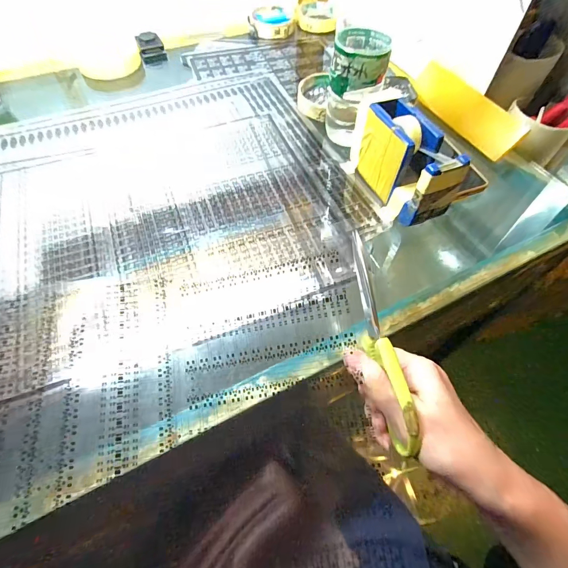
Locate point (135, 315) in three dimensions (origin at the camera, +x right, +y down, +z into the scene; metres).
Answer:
(-0.125, 0.027, 0.291)

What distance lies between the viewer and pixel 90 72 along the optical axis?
54.6 centimetres

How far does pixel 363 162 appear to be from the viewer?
0.401 meters

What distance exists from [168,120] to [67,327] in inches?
12.96

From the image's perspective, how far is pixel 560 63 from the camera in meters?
0.468

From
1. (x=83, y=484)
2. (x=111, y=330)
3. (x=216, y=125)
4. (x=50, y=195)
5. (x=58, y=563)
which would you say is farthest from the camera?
(x=216, y=125)

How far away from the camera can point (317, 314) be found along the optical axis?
0.314 m

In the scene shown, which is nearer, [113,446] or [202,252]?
[113,446]

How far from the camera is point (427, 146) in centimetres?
34.3

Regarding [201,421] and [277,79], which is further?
[277,79]

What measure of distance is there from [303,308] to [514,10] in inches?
16.49

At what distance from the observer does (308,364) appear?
294mm

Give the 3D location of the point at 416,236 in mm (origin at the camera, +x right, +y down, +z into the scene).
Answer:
(293, -105, 744)

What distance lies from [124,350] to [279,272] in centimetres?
15.1

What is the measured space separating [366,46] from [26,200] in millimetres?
426

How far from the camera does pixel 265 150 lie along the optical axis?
439 millimetres

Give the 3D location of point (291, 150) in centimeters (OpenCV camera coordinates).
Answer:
(1.0, -17.3, 44.1)

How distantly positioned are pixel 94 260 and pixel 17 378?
122 mm

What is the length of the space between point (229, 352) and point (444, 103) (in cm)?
47.7

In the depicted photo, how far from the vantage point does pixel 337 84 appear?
390 mm

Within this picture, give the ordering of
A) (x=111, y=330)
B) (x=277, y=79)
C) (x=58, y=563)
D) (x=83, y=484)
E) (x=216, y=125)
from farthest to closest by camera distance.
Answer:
(x=277, y=79) > (x=216, y=125) > (x=58, y=563) > (x=111, y=330) > (x=83, y=484)

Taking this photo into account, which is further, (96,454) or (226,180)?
(226,180)

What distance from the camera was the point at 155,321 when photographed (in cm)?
29.0
